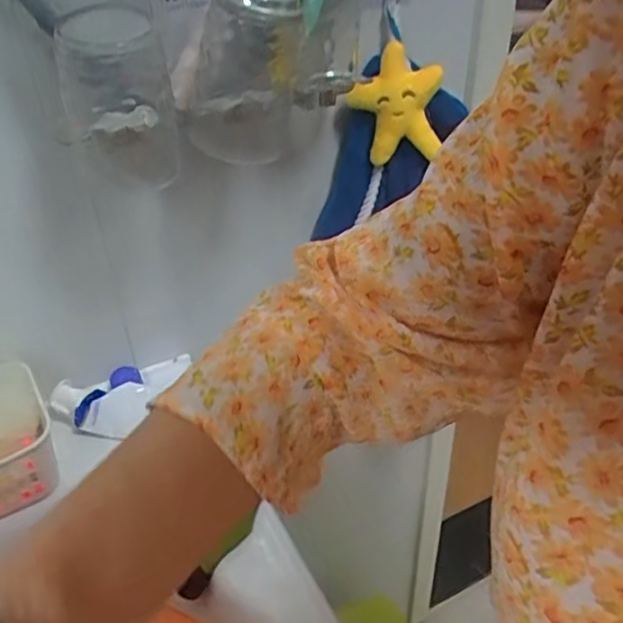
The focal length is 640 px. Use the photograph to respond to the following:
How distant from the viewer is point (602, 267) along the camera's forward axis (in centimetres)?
22.1

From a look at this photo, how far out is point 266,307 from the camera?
1.024 feet

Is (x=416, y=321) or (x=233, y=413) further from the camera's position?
(x=416, y=321)

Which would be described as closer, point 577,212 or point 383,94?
point 577,212

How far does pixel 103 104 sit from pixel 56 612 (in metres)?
0.293

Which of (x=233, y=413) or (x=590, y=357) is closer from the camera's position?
(x=590, y=357)

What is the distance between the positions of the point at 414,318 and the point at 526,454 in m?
0.077

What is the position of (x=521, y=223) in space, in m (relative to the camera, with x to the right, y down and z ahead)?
(0.081, -0.034, 0.247)

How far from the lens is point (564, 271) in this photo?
22.9 centimetres

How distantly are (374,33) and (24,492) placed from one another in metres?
0.485

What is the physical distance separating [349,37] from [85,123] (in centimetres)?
22.6

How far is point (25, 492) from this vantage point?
0.511 m

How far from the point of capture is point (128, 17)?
0.422 meters

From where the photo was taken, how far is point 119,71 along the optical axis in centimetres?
36.4

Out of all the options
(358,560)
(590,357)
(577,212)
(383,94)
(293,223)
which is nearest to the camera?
(590,357)

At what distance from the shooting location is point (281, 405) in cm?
27.5

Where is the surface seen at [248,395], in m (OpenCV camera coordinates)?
(-0.027, 0.035, 0.267)

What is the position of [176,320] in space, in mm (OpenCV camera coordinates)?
(-152, 11, 717)

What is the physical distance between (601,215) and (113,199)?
0.418 m

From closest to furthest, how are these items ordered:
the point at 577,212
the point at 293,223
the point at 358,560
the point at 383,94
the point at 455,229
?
the point at 577,212 → the point at 455,229 → the point at 383,94 → the point at 293,223 → the point at 358,560

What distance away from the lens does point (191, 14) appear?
0.426 m

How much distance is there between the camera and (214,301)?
0.731m

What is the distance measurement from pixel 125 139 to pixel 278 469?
0.252 meters
